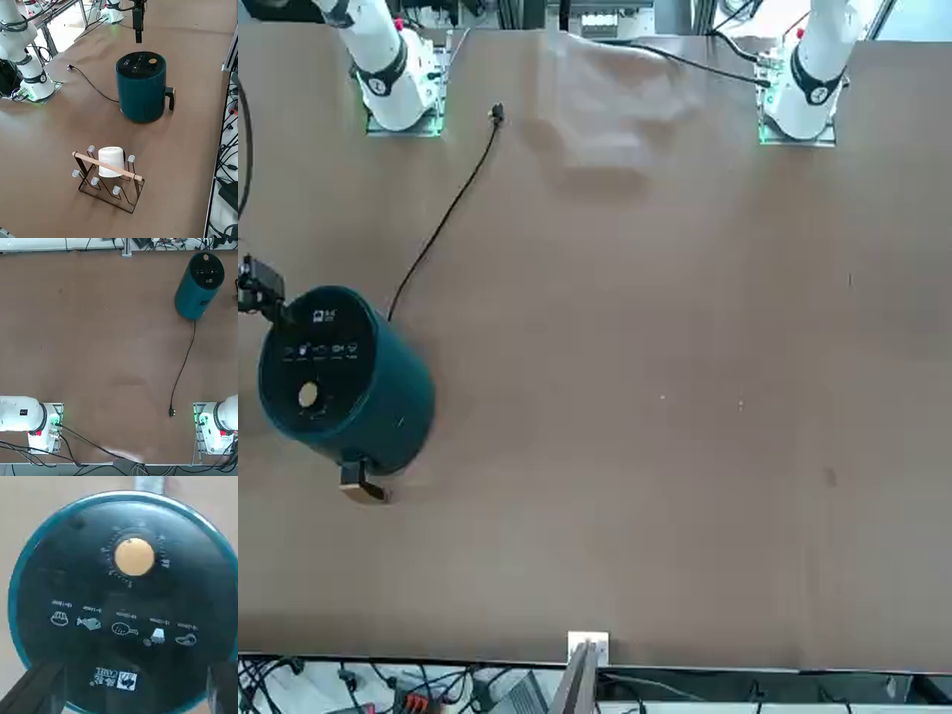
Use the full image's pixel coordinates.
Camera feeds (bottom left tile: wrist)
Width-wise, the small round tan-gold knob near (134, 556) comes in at 1.2 inches.
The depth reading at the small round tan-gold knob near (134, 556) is 10.2 inches.
